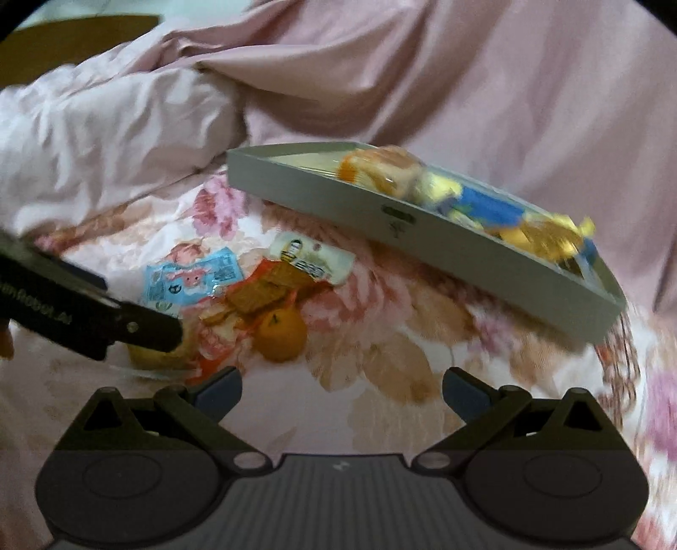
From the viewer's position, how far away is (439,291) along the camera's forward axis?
0.734 ft

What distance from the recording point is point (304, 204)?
23.4 centimetres

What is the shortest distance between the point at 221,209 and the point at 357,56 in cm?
28.8

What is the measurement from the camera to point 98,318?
0.093 metres

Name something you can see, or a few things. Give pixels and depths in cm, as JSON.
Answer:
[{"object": "orange", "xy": [281, 334], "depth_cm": 19.9}]

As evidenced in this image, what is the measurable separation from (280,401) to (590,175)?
52.2cm

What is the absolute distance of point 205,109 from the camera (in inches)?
13.46

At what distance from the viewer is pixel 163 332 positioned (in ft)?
0.425

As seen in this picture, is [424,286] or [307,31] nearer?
[424,286]

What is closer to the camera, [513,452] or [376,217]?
[513,452]

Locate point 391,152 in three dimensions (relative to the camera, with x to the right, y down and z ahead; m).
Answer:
(0.043, -0.123, 0.252)

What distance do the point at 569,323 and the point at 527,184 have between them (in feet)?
1.149

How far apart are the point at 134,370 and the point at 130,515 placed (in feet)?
0.570

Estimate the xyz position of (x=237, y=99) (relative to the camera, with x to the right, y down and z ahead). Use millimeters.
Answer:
(-153, -282, 372)

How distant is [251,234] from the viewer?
30.8 centimetres

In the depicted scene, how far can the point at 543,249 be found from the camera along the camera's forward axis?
191mm

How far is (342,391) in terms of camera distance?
19.2 centimetres
